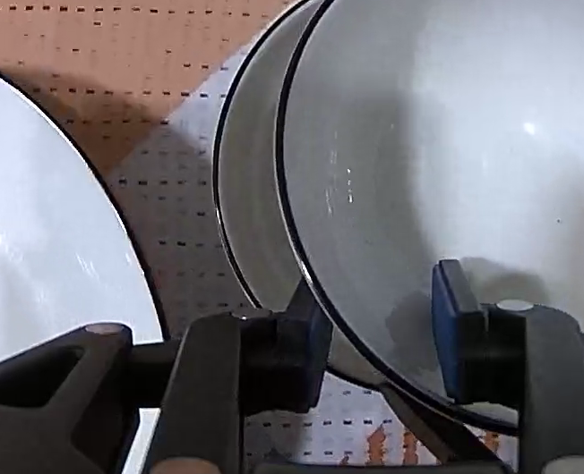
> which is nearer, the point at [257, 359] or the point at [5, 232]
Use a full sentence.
In this photo, of the point at [257, 359] and the point at [5, 232], the one closer to the camera is the point at [257, 359].
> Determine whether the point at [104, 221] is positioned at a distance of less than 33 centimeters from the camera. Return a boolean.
True
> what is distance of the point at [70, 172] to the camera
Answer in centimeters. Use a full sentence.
The distance between the lens and the point at [70, 172] is 17.3 centimeters.
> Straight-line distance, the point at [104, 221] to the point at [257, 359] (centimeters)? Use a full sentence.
Taking depth into account, the point at [104, 221] and the point at [257, 359] are 8.4 centimeters apart.
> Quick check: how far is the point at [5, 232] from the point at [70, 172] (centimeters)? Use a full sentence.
The distance separating the point at [5, 232] and the point at [70, 172] is roughly 3.7 centimeters.
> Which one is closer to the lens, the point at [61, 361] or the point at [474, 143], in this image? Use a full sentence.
In the comparison between the point at [61, 361] and the point at [474, 143], the closer to the camera is the point at [61, 361].
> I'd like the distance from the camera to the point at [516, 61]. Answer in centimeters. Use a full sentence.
The photo places the point at [516, 61] at a depth of 15.5 centimeters.
